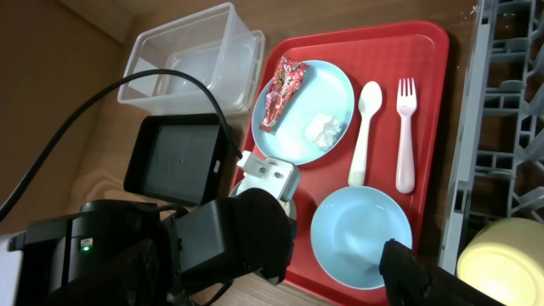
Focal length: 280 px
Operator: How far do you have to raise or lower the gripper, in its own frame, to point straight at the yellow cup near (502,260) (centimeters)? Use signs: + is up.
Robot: -9
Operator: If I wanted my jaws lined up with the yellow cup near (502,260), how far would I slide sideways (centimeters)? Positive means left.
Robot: -17
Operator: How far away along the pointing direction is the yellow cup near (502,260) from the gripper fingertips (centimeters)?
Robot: 8
